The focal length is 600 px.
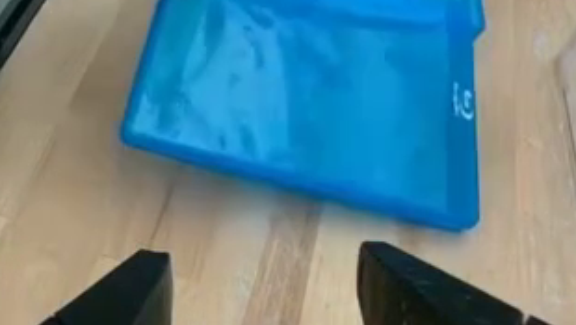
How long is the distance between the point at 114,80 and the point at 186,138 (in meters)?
0.073

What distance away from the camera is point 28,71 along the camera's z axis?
1.023ft

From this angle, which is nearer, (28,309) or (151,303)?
(151,303)

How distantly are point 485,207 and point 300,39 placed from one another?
0.405 ft

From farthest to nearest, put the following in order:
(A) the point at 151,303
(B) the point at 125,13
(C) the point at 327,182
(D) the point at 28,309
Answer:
(B) the point at 125,13, (C) the point at 327,182, (D) the point at 28,309, (A) the point at 151,303

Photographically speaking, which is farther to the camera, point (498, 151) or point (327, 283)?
point (498, 151)

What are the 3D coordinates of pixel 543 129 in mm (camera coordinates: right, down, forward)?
(136, -18, 346)

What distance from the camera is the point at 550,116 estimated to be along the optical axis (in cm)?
35.2

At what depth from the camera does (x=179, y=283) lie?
263mm

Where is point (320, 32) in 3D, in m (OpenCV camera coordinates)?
(0.016, -0.067, 0.316)

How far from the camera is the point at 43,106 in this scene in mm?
301

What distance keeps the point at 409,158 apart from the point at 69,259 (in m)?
0.167

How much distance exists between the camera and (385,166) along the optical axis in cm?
29.9

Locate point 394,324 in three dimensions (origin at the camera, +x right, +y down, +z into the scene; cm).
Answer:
(1.6, 2.4, 9.3)

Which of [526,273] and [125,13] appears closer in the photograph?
[526,273]

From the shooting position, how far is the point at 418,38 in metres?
0.334

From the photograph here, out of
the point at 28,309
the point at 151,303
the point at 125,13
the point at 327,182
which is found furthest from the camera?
the point at 125,13

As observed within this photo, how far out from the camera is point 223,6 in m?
0.302

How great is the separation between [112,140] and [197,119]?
1.99 inches

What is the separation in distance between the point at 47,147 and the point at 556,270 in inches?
9.83

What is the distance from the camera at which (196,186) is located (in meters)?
0.291

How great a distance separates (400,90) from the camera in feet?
1.046

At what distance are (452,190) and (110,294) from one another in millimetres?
243
